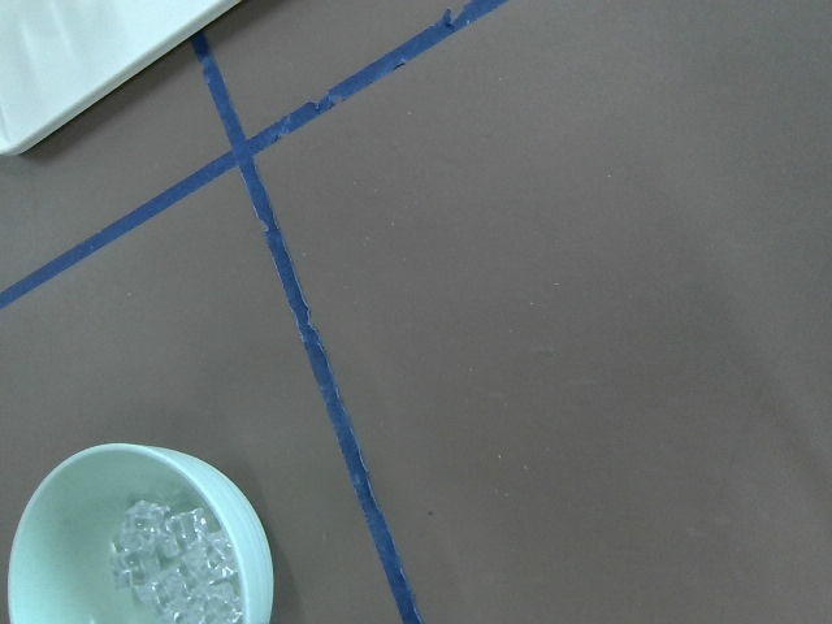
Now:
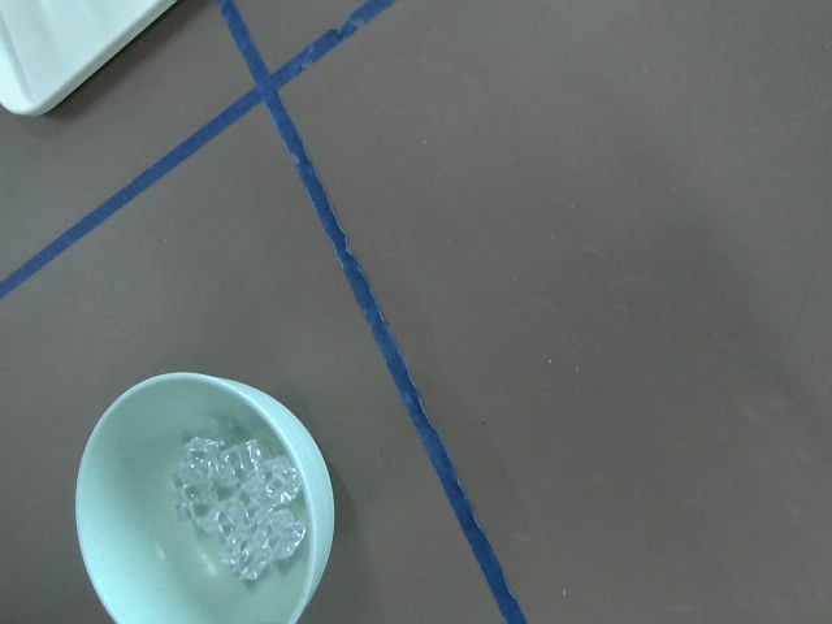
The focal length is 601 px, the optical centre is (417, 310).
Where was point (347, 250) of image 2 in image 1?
[309, 323]
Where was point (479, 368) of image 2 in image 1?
[430, 456]
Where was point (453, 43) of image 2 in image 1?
[427, 129]
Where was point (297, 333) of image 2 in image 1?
[252, 402]
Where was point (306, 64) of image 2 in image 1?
[282, 133]
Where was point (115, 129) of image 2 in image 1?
[88, 177]
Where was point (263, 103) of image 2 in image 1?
[237, 167]
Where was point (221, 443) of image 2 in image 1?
[167, 509]
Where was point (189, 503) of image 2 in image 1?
[128, 570]
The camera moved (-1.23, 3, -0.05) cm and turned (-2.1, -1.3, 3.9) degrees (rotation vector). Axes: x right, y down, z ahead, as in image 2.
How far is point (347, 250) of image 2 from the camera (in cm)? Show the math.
In image 1: (309, 323)
Lens distortion: small
Corrected for the turn = (309, 323) rotated by (2.1, 1.3, -3.9) degrees = (323, 308)
Disparity in y = 308 - 250 = 58 px
Pixels from centre = 308 - 310 = -2 px
Depth = (focal length * move down - pixels from centre * move ahead) / disparity = (601 * 3 - (-2) * (-0.05)) / 58 = (1803 - 0.1) / 58 = 1802.9 / 58 = 31.1 cm
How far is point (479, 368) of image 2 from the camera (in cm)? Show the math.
In image 1: (430, 456)
Lens distortion: small
Corrected for the turn = (430, 456) rotated by (2.1, 1.3, -3.9) degrees = (453, 431)
Disparity in y = 431 - 368 = 63 px
Pixels from centre = 431 - 310 = 121 px
Depth = (focal length * move down - pixels from centre * move ahead) / disparity = (601 * 3 - 121 * (-0.05)) / 63 = (1803 - (-6.05)) / 63 = 1809.05 / 63 = 28.7 cm
